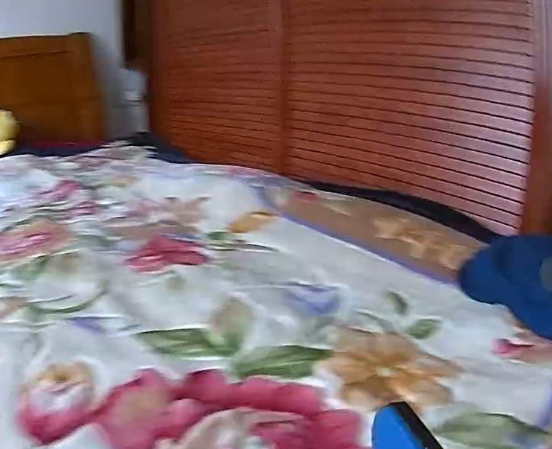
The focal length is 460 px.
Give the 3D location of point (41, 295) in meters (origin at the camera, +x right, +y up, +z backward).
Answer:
(-0.314, -0.093, -0.556)

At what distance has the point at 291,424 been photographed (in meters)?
0.368

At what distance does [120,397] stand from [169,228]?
0.459m

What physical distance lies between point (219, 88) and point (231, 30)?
0.191 m

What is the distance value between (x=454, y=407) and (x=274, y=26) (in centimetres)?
102.7

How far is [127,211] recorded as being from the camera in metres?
0.923

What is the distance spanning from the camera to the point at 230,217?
836 millimetres

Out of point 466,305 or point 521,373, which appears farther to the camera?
point 466,305

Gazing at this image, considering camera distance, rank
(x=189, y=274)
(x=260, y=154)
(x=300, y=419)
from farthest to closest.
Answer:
(x=260, y=154)
(x=189, y=274)
(x=300, y=419)

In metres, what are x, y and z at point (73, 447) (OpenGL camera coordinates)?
(-0.159, -0.180, -0.314)

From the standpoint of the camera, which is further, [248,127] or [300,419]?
[248,127]

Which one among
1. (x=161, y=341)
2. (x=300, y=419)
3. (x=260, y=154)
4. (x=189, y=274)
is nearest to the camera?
(x=300, y=419)

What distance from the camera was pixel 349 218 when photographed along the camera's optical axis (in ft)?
2.576

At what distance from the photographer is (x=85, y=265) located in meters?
0.655

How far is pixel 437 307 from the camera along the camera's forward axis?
1.853 feet

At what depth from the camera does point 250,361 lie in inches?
17.77

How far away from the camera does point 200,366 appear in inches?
17.33

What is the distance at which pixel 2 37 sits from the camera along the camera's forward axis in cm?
151.9

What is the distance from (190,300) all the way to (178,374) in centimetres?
15.2

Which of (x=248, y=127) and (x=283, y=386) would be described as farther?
(x=248, y=127)

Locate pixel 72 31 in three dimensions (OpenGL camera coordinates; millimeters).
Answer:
(-824, 860, -1721)

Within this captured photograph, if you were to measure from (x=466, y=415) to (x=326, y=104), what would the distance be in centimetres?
83.2

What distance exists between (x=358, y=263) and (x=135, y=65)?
5.284ft
